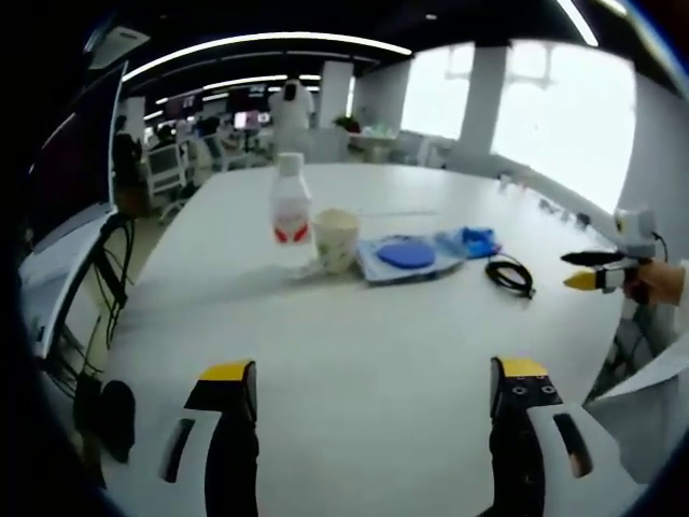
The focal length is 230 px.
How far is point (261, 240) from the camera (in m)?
0.402
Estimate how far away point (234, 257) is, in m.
0.350
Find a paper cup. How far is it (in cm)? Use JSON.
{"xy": [342, 234], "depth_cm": 30.5}
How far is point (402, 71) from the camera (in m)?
3.502
